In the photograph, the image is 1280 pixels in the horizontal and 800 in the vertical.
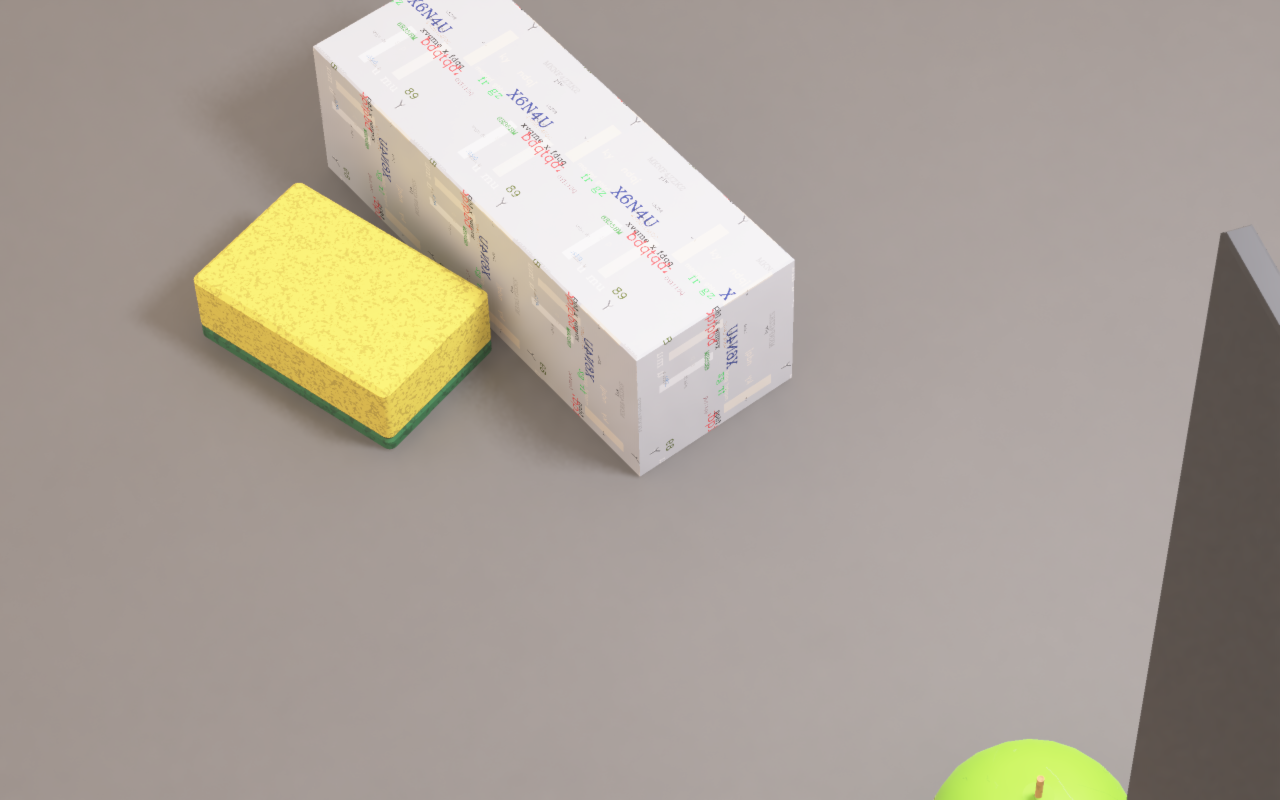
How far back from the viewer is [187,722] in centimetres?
128.3

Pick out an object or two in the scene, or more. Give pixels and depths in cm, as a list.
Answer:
- box (560, 218): 132.9 cm

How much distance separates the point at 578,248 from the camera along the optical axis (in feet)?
4.333

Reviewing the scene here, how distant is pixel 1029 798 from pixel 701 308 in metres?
0.227

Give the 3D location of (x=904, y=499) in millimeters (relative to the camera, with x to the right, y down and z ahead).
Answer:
(97, 36, 1336)

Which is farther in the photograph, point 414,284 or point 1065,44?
point 1065,44

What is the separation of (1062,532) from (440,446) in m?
0.231

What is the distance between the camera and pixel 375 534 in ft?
4.367

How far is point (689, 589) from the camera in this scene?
1314 mm

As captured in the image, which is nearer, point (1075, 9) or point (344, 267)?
point (344, 267)

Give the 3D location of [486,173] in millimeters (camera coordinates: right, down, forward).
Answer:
(-56, -83, 1343)

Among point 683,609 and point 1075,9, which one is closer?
point 683,609

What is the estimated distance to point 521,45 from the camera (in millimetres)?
1382

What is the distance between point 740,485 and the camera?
1.341 metres

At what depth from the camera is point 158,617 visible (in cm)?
131.0

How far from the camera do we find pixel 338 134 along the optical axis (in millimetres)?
1412

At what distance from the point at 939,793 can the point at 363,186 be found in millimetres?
365

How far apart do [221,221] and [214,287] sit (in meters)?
0.071
